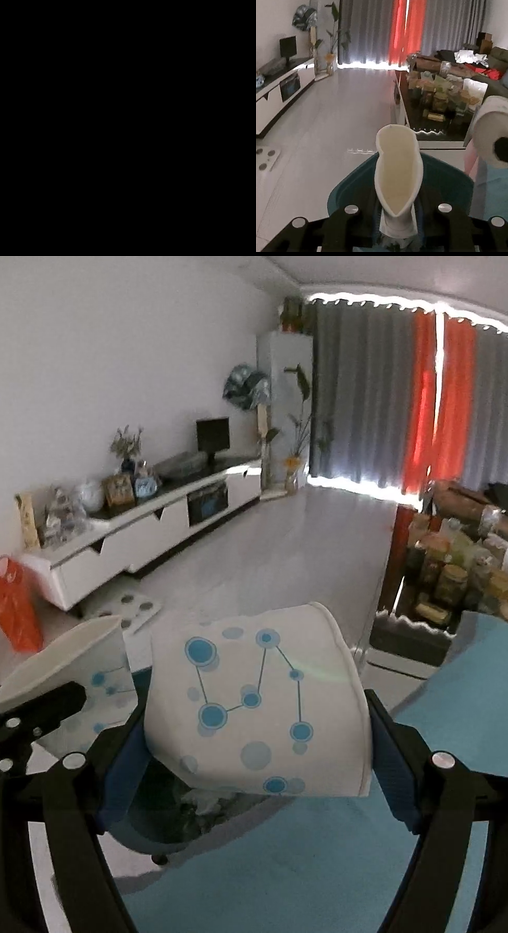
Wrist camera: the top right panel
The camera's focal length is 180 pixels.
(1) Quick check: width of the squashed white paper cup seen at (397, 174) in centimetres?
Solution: 2.7
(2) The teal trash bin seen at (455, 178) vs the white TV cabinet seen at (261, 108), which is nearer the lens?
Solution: teal trash bin
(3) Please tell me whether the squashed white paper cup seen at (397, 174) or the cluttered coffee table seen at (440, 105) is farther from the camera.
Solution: cluttered coffee table
